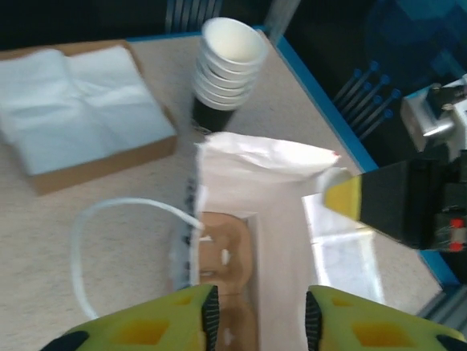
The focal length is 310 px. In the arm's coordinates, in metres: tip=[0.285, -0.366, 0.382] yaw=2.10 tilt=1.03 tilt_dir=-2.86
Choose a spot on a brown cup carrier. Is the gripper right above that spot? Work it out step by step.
Brown cup carrier: at (225, 242)
Going straight down, the gripper lands at: (151, 343)
Offset right in the picture ≈ 0.062 m
Offset up in the picture ≈ 0.111 m
Picture right, in the arm's axes = (cos(yaw), sin(yaw)) = (cos(2.10), sin(2.10)) = (-0.505, 0.863)
Picture up, in the arm's axes = (-sin(yaw), cos(yaw)) = (-0.863, -0.505)
Move = offset right × picture right + offset up × picture up = 0.062 × (-0.505, 0.863) + 0.111 × (-0.863, -0.505) = (-0.127, -0.003) m
Target = tip + move = (0.285, -0.366) + (-0.127, -0.003) = (0.158, -0.369) m
Distance to move = √((-0.127)² + (-0.003)²) = 0.127 m
Lined up (within 0.02 m)? 0.127 ≥ 0.02, so no
